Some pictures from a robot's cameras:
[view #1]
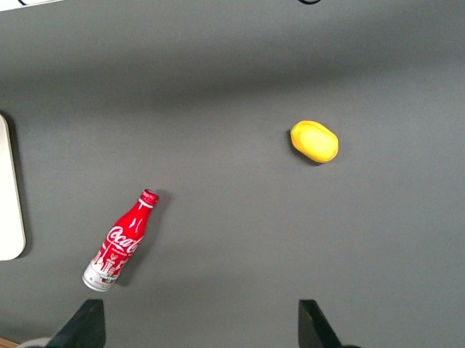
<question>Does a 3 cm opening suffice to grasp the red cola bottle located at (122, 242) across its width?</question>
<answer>nope</answer>
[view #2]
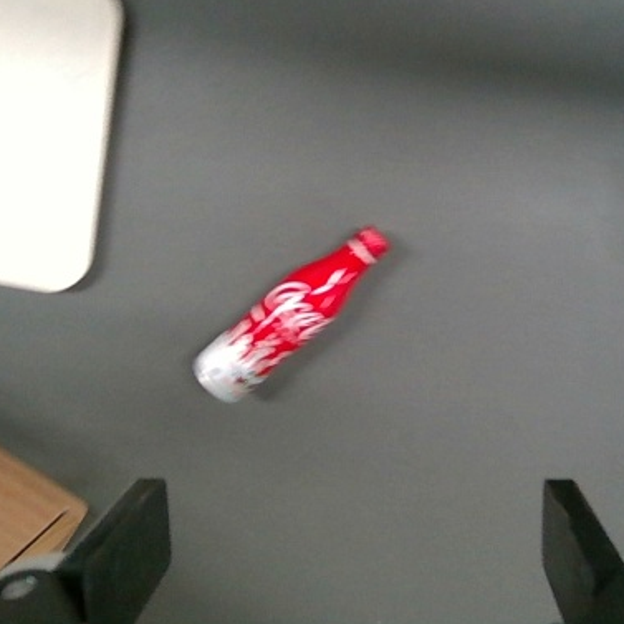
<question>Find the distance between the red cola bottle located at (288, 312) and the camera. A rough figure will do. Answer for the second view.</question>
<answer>52 cm</answer>
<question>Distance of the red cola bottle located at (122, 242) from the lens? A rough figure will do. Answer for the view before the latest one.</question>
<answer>54 cm</answer>
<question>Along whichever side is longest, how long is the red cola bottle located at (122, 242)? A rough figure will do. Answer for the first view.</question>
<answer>20 cm</answer>
